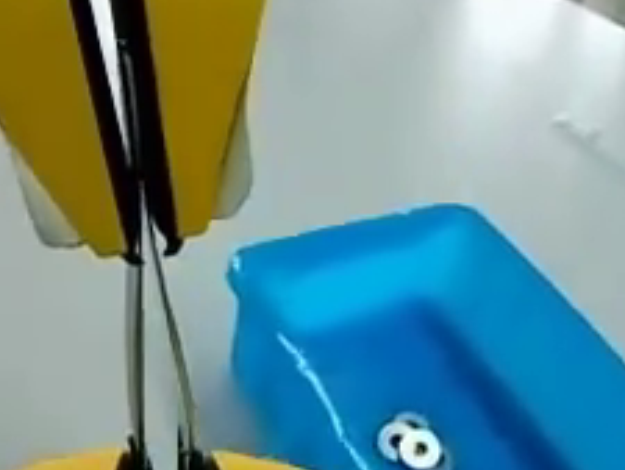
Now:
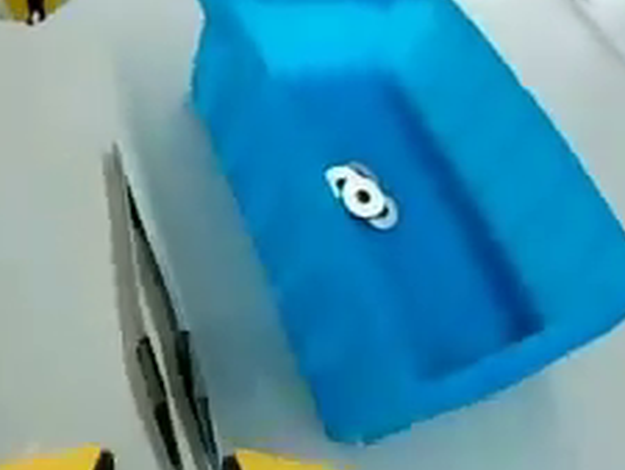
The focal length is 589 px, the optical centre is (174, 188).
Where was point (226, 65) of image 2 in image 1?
[264, 346]
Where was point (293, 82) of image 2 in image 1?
[331, 335]
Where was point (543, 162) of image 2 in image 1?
[592, 372]
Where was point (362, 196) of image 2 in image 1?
[419, 448]
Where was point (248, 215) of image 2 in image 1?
out of view
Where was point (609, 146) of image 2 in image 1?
out of view
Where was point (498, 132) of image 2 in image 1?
[544, 348]
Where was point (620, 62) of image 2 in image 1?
out of view
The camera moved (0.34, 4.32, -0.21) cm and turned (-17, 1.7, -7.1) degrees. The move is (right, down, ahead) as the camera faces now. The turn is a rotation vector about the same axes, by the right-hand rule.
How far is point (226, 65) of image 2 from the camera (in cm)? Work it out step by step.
Match in image 1: (264, 346)
Lens distortion: too large to triangulate
Depth: about 19.8 cm
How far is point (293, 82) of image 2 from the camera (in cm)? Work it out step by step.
Match in image 1: (331, 335)
Lens distortion: too large to triangulate
Depth: about 24.9 cm
